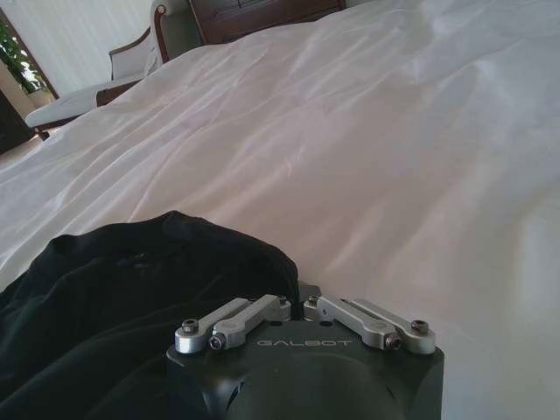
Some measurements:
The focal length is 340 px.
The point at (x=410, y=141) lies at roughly 334 mm from the camera.
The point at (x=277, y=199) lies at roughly 315 mm from the camera.
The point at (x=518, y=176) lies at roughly 254 mm from the camera.
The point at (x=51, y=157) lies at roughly 638 mm from the camera.
